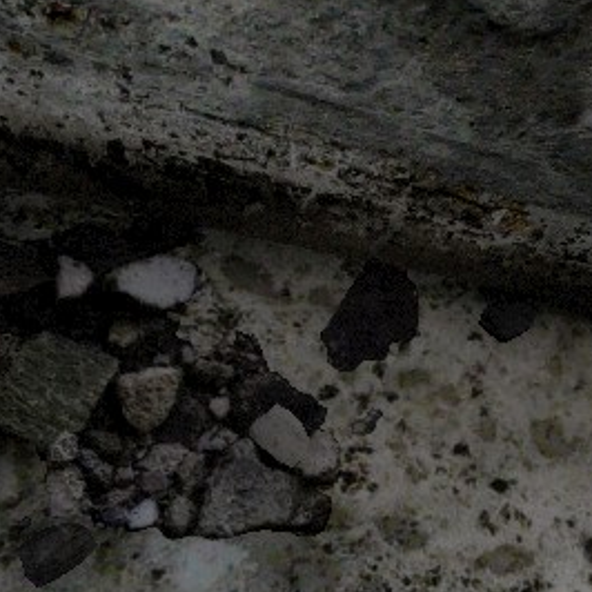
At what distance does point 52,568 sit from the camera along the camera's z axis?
178 cm

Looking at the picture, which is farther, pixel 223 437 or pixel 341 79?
pixel 223 437

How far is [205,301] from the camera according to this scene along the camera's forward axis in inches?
87.3

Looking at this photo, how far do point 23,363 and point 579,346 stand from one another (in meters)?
1.68

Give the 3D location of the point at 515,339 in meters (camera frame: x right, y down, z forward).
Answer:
(0.75, 0.15, 2.31)

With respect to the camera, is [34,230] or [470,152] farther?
[34,230]

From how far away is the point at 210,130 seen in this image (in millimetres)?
1984

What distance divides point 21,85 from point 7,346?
65cm

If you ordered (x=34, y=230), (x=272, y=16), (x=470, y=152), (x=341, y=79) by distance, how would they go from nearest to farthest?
(x=272, y=16) < (x=341, y=79) < (x=470, y=152) < (x=34, y=230)

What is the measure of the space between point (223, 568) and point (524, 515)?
847mm

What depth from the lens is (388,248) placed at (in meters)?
2.31

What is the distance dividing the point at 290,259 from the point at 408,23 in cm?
94

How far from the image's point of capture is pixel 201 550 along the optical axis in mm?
1854

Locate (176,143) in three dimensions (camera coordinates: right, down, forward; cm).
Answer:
(-30, -41, 205)

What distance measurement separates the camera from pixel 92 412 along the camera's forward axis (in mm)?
1987

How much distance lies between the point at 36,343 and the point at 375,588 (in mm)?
1076

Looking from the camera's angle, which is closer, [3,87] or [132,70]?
[132,70]

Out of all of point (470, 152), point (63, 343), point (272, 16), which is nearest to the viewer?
point (272, 16)

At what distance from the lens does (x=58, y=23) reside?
1774 millimetres

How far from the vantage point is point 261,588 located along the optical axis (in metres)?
1.82

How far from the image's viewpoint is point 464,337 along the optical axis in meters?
2.28

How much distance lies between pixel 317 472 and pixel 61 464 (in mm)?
629

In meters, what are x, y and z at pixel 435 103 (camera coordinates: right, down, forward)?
(0.36, -0.49, 1.77)
